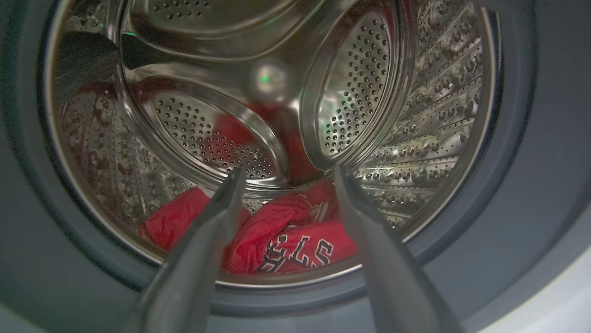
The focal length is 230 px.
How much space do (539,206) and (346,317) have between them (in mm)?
177

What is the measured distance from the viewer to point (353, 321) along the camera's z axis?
208 mm

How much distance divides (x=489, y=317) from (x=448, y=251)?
55 millimetres

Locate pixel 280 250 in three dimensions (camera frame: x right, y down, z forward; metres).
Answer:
(-0.016, 0.123, 0.306)

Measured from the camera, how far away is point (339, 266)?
255mm

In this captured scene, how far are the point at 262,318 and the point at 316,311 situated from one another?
0.05m

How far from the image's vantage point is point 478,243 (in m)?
0.18

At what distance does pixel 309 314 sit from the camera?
219 mm

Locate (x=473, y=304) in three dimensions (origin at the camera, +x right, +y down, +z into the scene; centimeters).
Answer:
(13.6, 10.9, 16.3)

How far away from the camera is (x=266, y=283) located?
249 millimetres

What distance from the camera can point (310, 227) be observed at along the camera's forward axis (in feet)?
1.07

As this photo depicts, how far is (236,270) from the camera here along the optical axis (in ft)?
0.89

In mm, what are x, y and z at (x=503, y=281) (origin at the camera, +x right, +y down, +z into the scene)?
(150, 87, 153)

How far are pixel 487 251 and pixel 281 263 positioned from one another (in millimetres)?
219

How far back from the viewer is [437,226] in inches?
8.57

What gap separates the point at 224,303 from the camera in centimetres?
21.9
